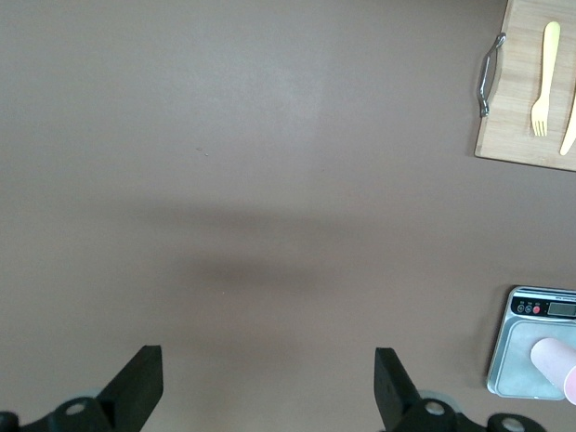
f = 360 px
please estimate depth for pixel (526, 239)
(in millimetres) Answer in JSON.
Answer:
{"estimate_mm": 589}
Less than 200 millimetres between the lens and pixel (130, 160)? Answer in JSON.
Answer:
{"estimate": false}
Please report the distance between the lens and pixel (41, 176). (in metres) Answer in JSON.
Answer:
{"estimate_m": 0.507}
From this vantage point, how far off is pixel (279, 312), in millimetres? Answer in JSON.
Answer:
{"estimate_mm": 578}
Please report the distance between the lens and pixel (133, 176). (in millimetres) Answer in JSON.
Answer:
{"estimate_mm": 518}
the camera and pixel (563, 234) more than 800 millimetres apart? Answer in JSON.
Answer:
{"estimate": false}
